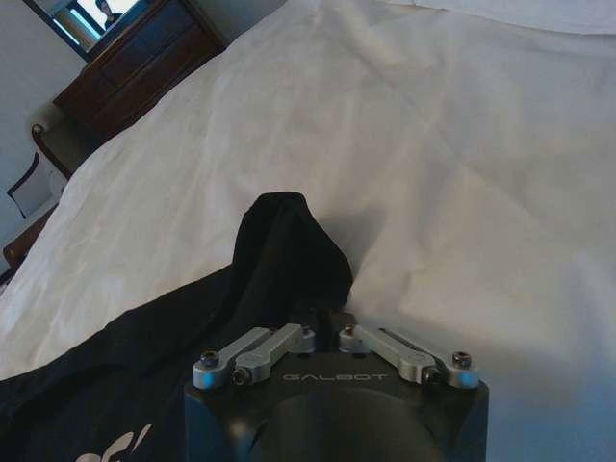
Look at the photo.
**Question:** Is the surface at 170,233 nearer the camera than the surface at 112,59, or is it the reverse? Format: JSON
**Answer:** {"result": "surface at 170,233"}

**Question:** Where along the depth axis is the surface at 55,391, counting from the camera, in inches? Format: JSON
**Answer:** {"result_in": 14.7}

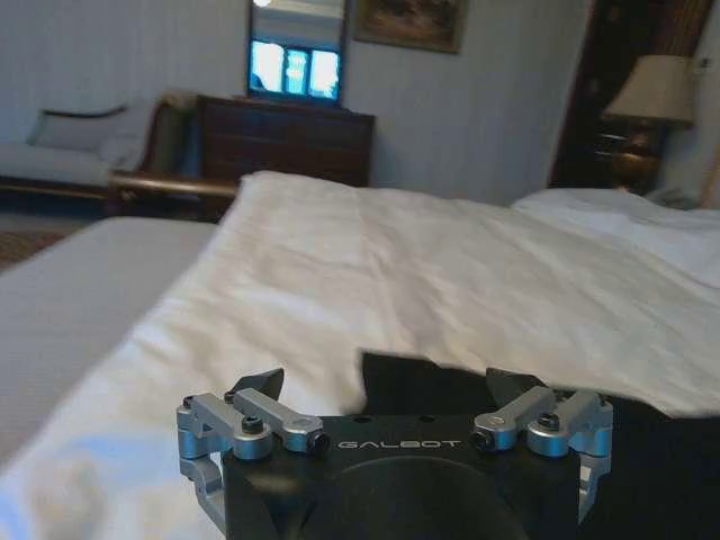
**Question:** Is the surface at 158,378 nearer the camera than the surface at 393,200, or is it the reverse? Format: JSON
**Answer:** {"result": "surface at 158,378"}

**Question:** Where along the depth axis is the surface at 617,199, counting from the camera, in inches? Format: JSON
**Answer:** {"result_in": 62.9}

